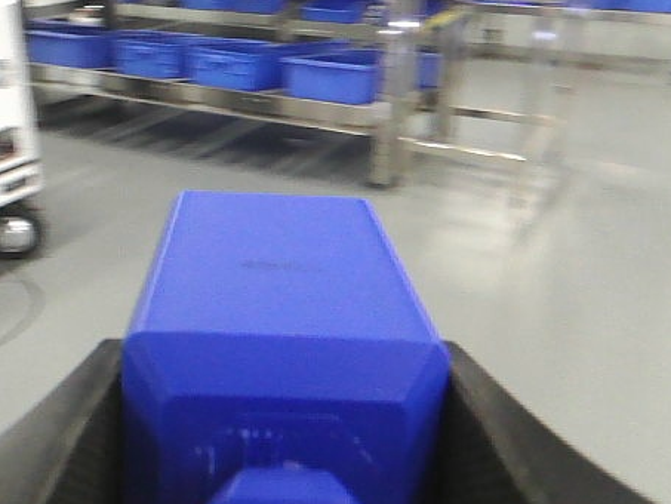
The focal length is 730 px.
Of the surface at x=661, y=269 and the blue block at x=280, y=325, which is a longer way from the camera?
The surface at x=661, y=269.
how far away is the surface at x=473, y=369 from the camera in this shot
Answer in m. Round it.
About 0.13 metres.
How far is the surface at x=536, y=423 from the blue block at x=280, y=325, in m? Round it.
About 0.04 metres.
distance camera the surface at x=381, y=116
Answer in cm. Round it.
About 280 centimetres.
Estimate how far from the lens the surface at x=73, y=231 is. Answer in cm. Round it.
About 260 centimetres.
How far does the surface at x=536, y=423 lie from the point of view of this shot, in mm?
About 110 millimetres.
